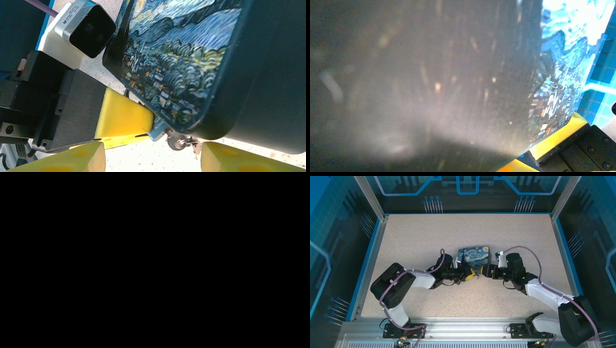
sideways alignment to the small bluish padlock at pixel (159, 129): 0.5 centimeters right
TCP correction for the blue swirl-painted tin at pixel (193, 20): 1.8 centimeters right / 5.0 centimeters up
tool tip to the small bluish padlock at pixel (159, 129) along axis: 4.7 centimeters
